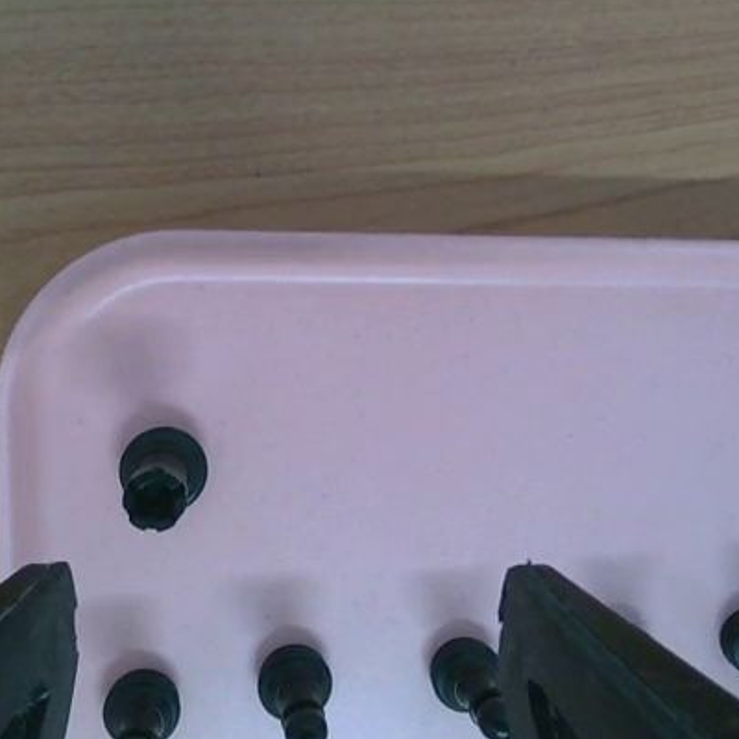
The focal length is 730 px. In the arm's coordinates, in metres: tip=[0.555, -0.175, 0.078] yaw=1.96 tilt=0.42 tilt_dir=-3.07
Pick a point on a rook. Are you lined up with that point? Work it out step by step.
Rook: at (159, 477)
Where the gripper would land: (252, 504)
Offset right in the picture: about -0.018 m
Offset up in the picture: about 0.011 m
Picture right, in the arm's axes = (cos(yaw), sin(yaw)) = (cos(1.96), sin(1.96)) = (-0.379, 0.925)
Picture up, in the arm's axes = (-sin(yaw), cos(yaw)) = (-0.925, -0.379)
Move = offset right * picture right + offset up * picture up = -0.018 * (-0.379, 0.925) + 0.011 * (-0.925, -0.379) = (-0.003, -0.021) m
New position = tip + move = (0.555, -0.175) + (-0.003, -0.021) = (0.552, -0.196) m
Distance to move = sqrt((-0.003)^2 + (-0.021)^2) = 0.021 m
Lined up (within 0.02 m)? 0.021 >= 0.02, so no
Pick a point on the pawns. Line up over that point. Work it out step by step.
Pawns: at (296, 691)
Where the gripper would land: (252, 504)
Offset right in the picture: about 0.008 m
Offset up in the picture: about -0.037 m
Picture right, in the arm's axes = (cos(yaw), sin(yaw)) = (cos(1.96), sin(1.96)) = (-0.379, 0.925)
Picture up, in the arm's axes = (-sin(yaw), cos(yaw)) = (-0.925, -0.379)
Move = offset right * picture right + offset up * picture up = 0.008 * (-0.379, 0.925) + (-0.037) * (-0.925, -0.379) = (0.031, 0.021) m
New position = tip + move = (0.555, -0.175) + (0.031, 0.021) = (0.586, -0.154) m
Distance to move = sqrt(0.031^2 + 0.021^2) = 0.037 m
Already lined up (within 0.02 m)? 0.037 >= 0.02, so no
